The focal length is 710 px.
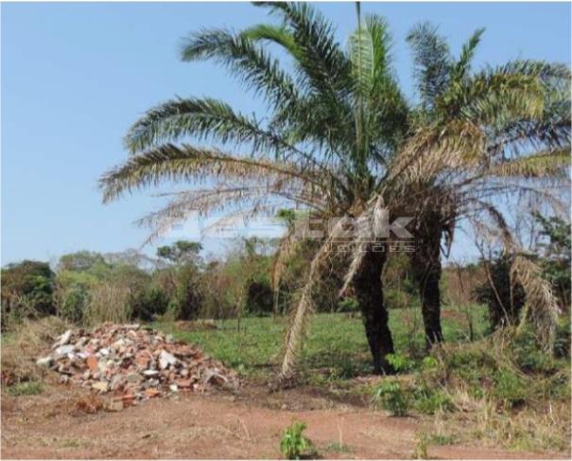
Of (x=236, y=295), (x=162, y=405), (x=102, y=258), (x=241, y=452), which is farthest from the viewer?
(x=102, y=258)

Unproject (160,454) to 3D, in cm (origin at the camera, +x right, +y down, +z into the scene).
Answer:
(-125, 222, 707)

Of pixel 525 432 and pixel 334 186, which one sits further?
pixel 334 186

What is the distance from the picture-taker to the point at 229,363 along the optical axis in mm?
13859

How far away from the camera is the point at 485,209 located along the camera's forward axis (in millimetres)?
12406

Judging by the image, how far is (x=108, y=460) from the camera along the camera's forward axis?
271 inches

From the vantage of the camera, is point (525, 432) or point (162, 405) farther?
point (162, 405)

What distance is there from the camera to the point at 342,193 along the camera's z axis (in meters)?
12.2

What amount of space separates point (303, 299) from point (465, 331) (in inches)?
229

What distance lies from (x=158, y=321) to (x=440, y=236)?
13343 mm

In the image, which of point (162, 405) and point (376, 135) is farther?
point (376, 135)

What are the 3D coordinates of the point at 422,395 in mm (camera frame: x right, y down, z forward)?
(1941, 2345, 10172)

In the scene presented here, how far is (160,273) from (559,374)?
16384mm

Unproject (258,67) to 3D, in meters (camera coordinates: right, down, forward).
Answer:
(-0.48, -2.82, 12.38)

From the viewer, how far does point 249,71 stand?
1252 centimetres

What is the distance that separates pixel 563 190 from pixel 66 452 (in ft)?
28.8

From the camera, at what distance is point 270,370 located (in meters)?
13.2

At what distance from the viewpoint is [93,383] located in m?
11.5

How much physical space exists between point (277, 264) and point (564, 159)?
4.94 metres

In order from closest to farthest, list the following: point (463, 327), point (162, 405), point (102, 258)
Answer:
point (162, 405) < point (463, 327) < point (102, 258)

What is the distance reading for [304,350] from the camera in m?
15.6

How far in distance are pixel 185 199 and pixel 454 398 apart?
564cm

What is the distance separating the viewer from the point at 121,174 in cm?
1223
